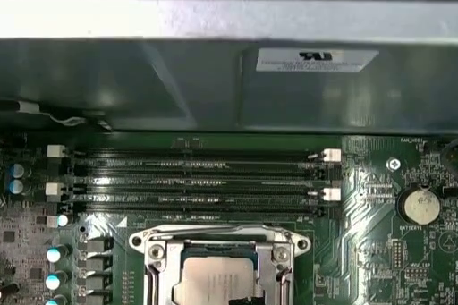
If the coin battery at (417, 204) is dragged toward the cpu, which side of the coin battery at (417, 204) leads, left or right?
Left
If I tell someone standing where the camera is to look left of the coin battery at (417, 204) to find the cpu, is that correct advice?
Yes
